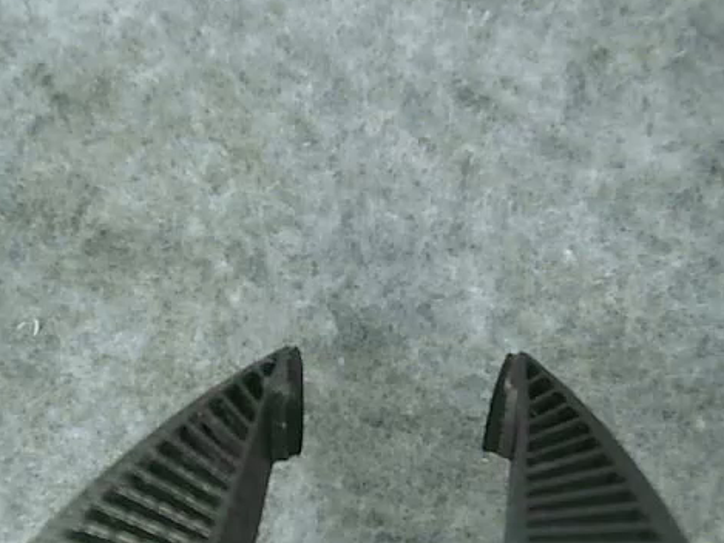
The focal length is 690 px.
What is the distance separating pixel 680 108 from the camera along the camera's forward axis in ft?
0.46

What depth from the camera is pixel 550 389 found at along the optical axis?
0.11m

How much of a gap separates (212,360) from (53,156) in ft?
0.17

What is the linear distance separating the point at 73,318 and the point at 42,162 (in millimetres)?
32

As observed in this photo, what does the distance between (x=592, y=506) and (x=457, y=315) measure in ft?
0.17

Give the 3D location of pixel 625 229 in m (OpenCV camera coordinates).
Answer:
(0.052, -0.008, 0.139)

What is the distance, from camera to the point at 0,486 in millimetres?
135

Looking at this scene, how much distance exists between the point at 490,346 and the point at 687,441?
0.04 meters

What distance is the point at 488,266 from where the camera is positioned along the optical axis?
0.14m

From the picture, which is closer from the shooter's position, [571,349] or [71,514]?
[71,514]

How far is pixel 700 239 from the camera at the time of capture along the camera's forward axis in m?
0.14

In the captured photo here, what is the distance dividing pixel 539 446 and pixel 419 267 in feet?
0.15

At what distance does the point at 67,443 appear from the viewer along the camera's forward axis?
0.14m

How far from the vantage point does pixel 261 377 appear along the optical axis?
11.8 centimetres

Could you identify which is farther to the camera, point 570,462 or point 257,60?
point 257,60

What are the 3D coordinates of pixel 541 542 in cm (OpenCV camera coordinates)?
(2.3, 3.4, 8.9)

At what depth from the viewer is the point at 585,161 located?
140 mm

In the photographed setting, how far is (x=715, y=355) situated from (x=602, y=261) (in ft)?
0.09

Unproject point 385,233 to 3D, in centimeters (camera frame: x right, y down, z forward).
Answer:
(0.5, -0.8, 13.8)

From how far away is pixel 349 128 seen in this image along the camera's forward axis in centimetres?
14.0

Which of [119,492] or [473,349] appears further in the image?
[473,349]
